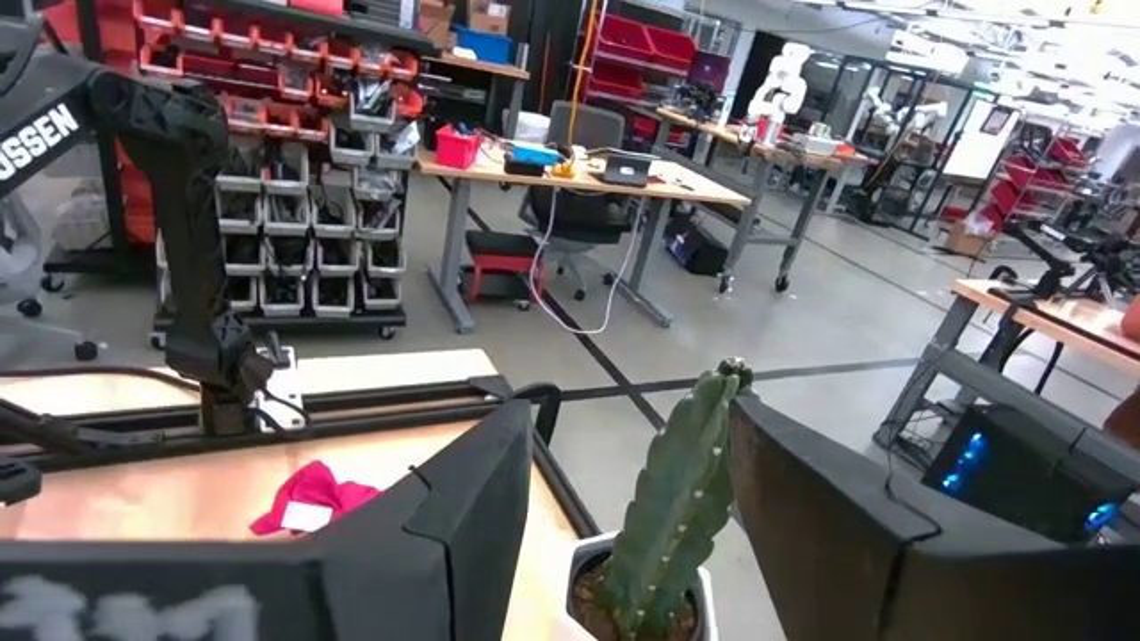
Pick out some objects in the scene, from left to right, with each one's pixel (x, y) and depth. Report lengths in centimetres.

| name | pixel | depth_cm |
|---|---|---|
| wooden desk | [216, 495] | 62.9 |
| pink cloth | [316, 485] | 60.0 |
| red storage bin | [455, 150] | 230.9 |
| blue storage bin | [488, 47] | 461.7 |
| red step stool | [490, 251] | 284.9 |
| black office chair | [583, 223] | 312.1 |
| red storage bin | [608, 77] | 512.2 |
| red storage bin | [618, 36] | 504.7 |
| wooden desk | [668, 180] | 297.5 |
| red storage bin | [670, 48] | 520.2 |
| green cactus | [683, 494] | 39.4 |
| white robot | [782, 93] | 341.9 |
| white robot | [925, 116] | 530.5 |
| cardboard box | [962, 243] | 541.5 |
| red storage bin | [1064, 150] | 480.9 |
| wooden desk | [1089, 328] | 199.9 |

